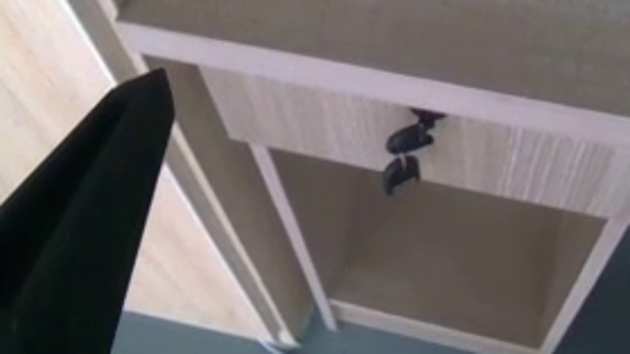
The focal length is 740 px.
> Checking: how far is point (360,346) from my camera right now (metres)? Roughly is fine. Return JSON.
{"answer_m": 0.99}
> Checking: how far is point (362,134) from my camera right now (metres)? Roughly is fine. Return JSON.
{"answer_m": 0.45}
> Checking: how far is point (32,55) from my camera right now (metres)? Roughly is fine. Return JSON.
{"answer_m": 0.43}
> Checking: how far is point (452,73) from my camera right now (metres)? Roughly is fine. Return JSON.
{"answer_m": 0.36}
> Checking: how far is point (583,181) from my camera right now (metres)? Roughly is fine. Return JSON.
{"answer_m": 0.43}
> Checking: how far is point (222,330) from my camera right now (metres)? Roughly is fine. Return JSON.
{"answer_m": 0.93}
